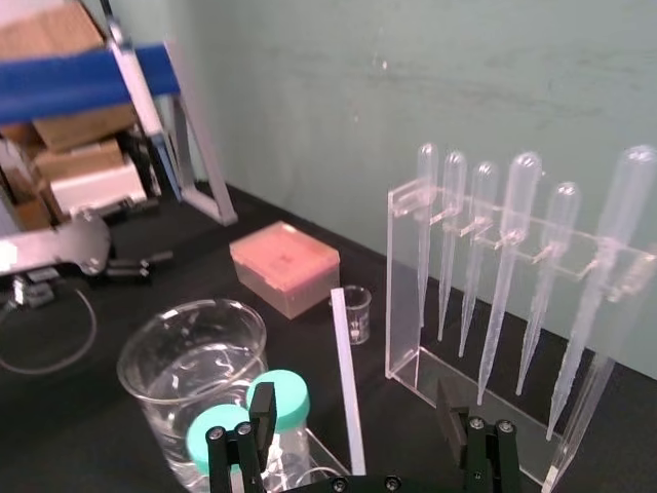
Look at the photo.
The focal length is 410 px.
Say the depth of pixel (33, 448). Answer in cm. 34.2
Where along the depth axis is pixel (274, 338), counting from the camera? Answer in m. 0.438
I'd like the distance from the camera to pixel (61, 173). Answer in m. 1.551
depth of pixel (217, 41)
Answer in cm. 113.6
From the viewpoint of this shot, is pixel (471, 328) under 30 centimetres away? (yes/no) No.
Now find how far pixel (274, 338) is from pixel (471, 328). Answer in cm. 21.1
